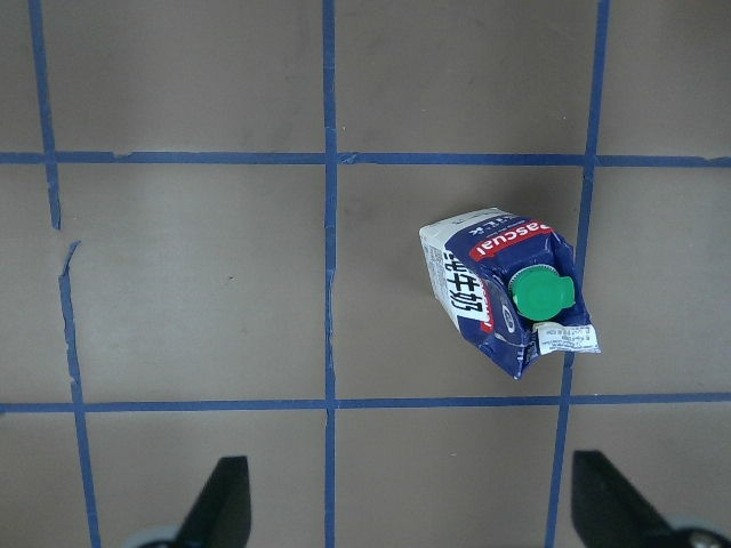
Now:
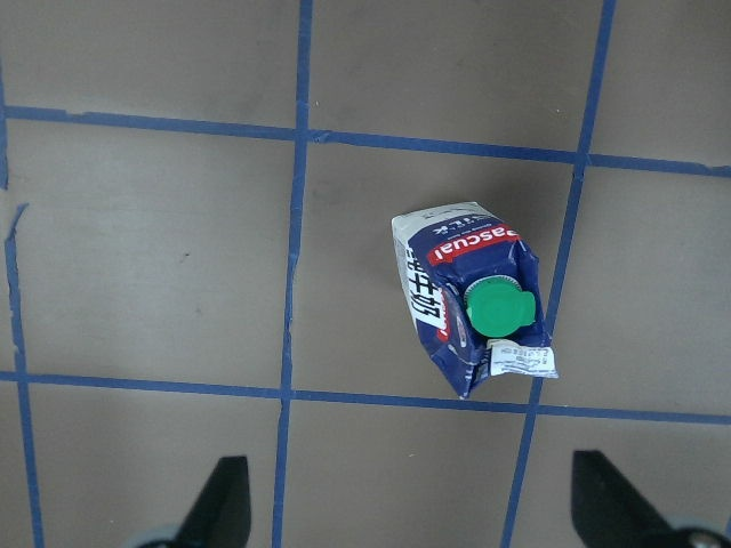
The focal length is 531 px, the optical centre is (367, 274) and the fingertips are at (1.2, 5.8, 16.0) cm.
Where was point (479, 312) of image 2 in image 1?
[524, 298]
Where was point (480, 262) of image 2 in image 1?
[519, 254]
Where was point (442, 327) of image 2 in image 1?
[485, 319]
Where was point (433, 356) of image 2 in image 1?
[481, 346]
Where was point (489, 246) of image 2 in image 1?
[526, 239]
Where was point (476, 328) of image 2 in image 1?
[523, 313]
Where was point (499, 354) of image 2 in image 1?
[545, 335]
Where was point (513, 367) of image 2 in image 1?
[560, 345]
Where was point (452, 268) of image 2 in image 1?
[495, 262]
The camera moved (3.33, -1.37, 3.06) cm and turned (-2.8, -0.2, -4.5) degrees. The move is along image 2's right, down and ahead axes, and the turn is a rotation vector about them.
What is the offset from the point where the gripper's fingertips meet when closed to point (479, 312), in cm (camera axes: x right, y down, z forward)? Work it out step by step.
Match in image 1: (524, 298)
Lens distortion: small
With the camera's turn undone = (524, 298) rotated by (2.8, 0.2, 4.5) degrees = (524, 284)
Disparity in x = 524 − 479 = 45 px
Pixels from centre = 524 − 367 = 157 px
Depth = (focal length × move right − pixels from centre × move ahead) ÷ disparity = (531 × 3.33 − 157 × 3.06) ÷ 45 = (1768.23 − 480.42) ÷ 45 = 1287.81 ÷ 45 = 28.6 cm
Right of the camera = (x − centre x) × depth ÷ focal length = (479 − 367) × 28.6 ÷ 531 = 6.0 cm
Down from the camera = (y − centre y) × depth ÷ focal length = (312 − 274) × 28.6 ÷ 531 = 2.0 cm
From the fingertips = (right, down, depth) − fingertips = (6.0, 2.0, 28.6) − (1.2, 5.8, 16.0) = (4.8, -3.8, 12.6) cm
If I closed now, would that point be between the fingertips? no
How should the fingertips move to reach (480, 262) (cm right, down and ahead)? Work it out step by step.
Match in image 1: (519, 254)
Lens distortion: small
With the camera's turn undone = (519, 254) rotated by (2.8, 0.2, 4.5) degrees = (524, 240)
Disparity in x = 524 − 480 = 44 px
Pixels from centre = 524 − 367 = 157 px
Depth = (focal length × move right − pixels from centre × move ahead) ÷ disparity = (531 × 3.33 − 157 × 3.06) ÷ 44 = (1768.23 − 480.42) ÷ 44 = 1287.81 ÷ 44 = 29.3 cm
Right of the camera = (x − centre x) × depth ÷ focal length = (480 − 367) × 29.3 ÷ 531 = 6.2 cm
Down from the camera = (y − centre y) × depth ÷ focal length = (262 − 274) × 29.3 ÷ 531 = -0.7 cm
From the fingertips = (right, down, depth) − fingertips = (6.2, -0.7, 29.3) − (1.2, 5.8, 16.0) = (5.0, -6.5, 13.3) cm
If I closed now, would that point be between the fingertips? no
